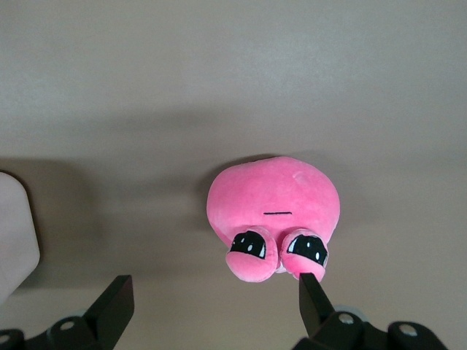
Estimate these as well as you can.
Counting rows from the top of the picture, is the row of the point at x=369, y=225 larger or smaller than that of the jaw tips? smaller
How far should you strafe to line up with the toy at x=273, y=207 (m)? 0.059 m right
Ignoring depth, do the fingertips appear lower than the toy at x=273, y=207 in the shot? yes
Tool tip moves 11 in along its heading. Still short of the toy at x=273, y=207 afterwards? no
